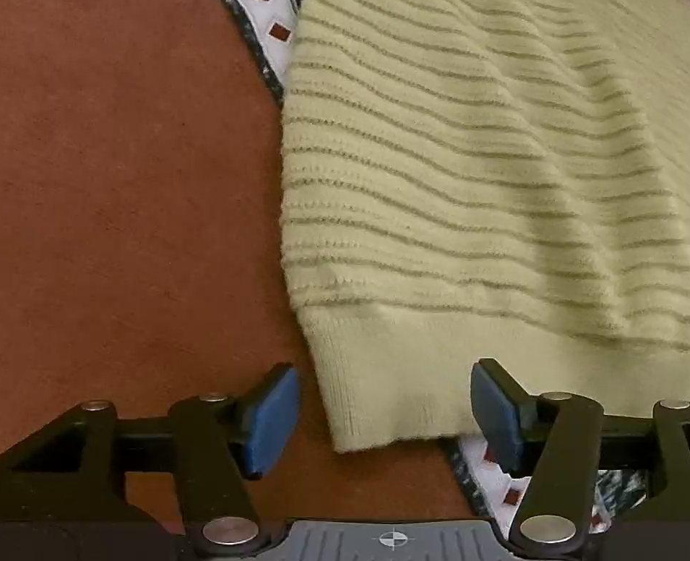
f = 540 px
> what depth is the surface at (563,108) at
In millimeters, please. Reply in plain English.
The surface at (563,108) is at a depth of 225 mm.
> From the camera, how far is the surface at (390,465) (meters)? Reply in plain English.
The surface at (390,465) sits 0.155 m from the camera.
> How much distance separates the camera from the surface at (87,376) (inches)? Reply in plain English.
From where the picture was taken, the surface at (87,376) is about 5.1 in away.
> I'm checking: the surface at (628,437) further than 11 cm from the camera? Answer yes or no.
no
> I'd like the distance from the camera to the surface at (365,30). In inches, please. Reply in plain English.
The surface at (365,30) appears at a camera distance of 7.7 in.
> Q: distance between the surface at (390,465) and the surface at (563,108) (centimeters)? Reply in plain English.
Straight-line distance, the surface at (390,465) to the surface at (563,108): 17.4 cm.
